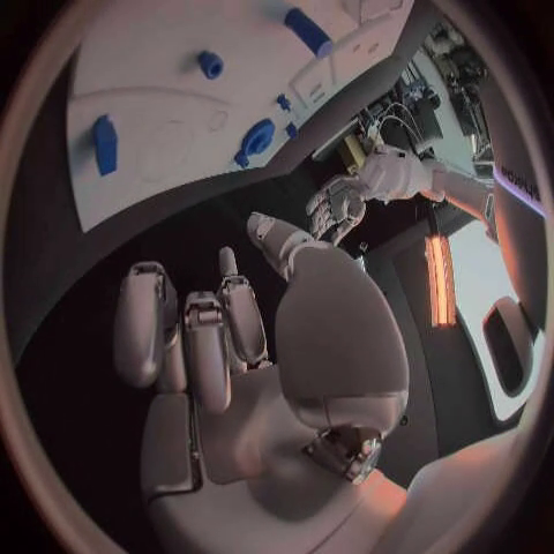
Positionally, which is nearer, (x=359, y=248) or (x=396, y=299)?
(x=396, y=299)

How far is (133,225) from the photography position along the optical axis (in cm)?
15.5

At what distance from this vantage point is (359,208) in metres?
0.290

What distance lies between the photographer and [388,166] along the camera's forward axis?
0.795 ft

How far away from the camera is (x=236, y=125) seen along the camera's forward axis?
157mm

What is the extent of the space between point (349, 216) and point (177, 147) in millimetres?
318

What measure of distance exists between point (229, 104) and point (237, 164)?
0.465ft

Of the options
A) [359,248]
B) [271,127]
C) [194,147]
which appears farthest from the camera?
[359,248]

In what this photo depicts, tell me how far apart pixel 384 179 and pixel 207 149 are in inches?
12.90

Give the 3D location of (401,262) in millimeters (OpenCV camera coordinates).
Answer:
(2044, -190, 1986)

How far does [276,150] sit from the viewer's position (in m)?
0.337

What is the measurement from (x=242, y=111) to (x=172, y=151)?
0.088 m

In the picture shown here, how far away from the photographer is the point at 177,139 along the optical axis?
108 millimetres

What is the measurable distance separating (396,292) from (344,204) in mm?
2222

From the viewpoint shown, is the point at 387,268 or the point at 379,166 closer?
the point at 379,166

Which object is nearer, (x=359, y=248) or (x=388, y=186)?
(x=388, y=186)

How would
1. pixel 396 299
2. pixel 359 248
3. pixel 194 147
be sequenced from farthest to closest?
pixel 359 248 > pixel 396 299 > pixel 194 147

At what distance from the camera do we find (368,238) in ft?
9.102

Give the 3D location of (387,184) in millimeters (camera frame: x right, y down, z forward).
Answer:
(239, -156, 252)

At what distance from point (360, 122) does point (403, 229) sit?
2.063 m

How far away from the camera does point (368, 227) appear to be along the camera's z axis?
2684 millimetres

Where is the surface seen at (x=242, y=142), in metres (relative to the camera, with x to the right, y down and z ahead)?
(-0.045, -0.166, 0.205)

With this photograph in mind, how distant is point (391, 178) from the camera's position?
244 mm
